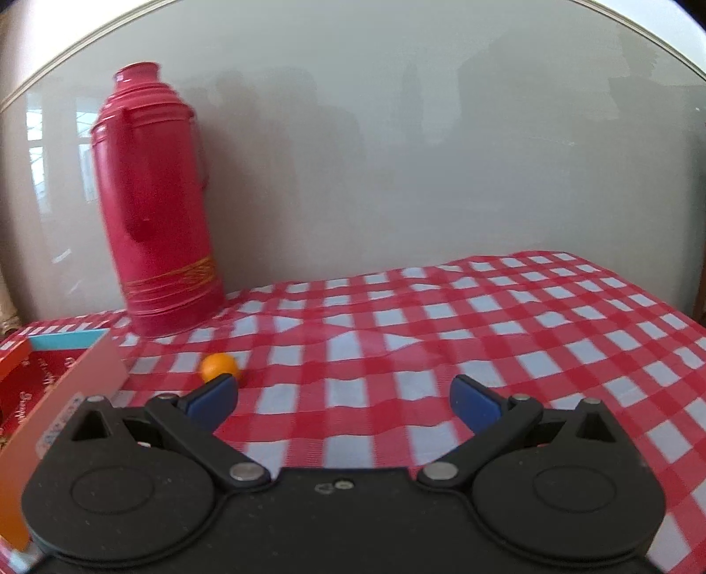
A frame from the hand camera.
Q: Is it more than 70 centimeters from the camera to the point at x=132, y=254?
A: No.
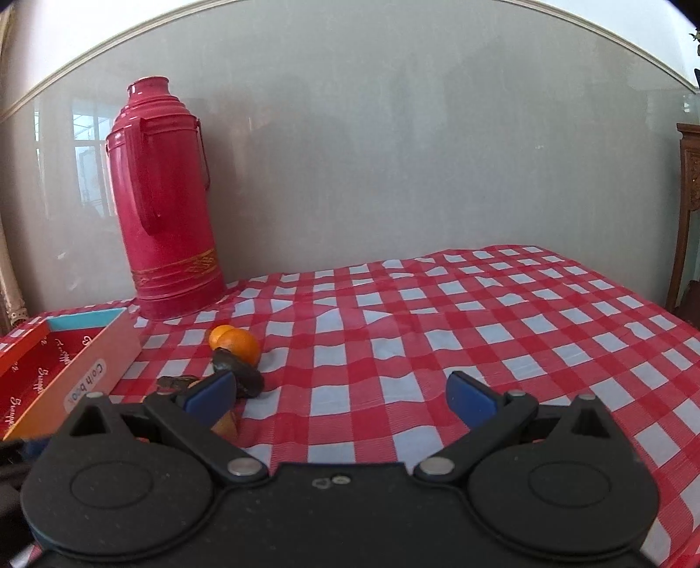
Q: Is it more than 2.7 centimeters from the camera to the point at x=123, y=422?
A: Yes.
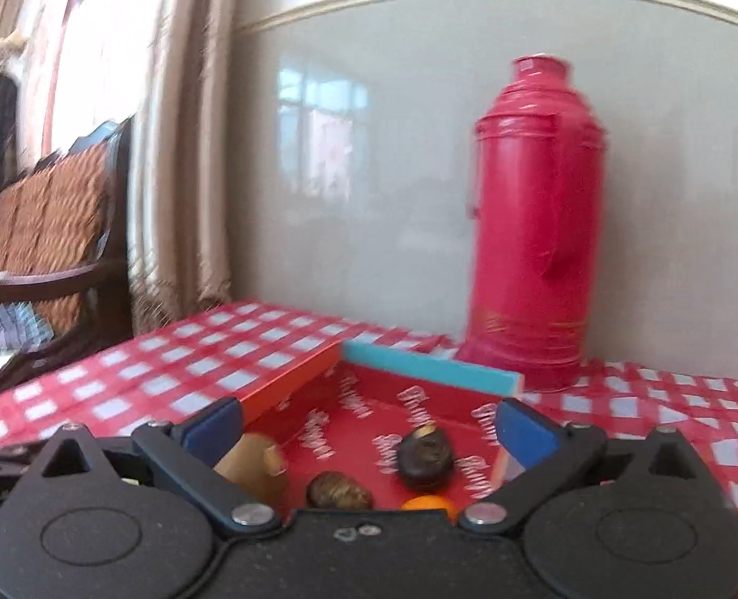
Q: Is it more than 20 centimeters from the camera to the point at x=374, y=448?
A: Yes.
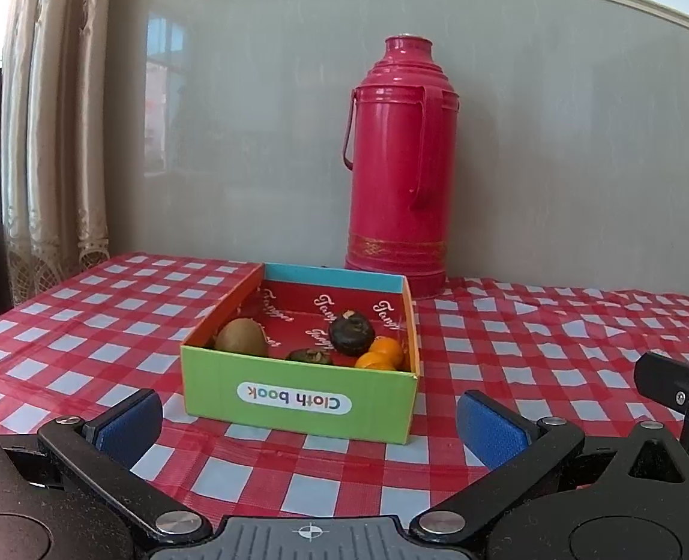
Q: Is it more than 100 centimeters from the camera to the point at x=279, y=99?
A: No.
